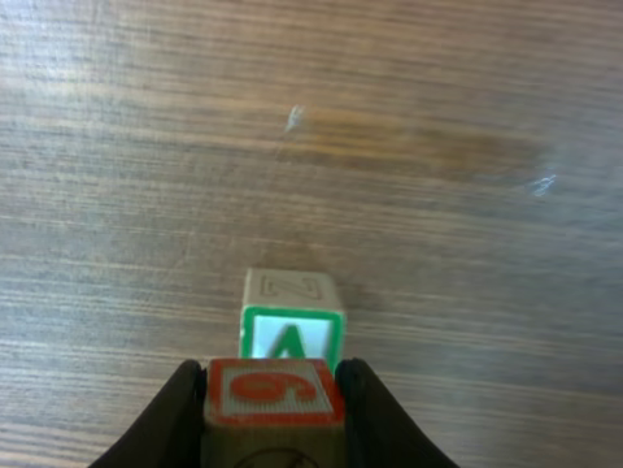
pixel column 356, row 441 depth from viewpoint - 7.2 cm.
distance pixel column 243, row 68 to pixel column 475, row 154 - 8.0 cm.
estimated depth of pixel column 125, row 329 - 15.1 cm.
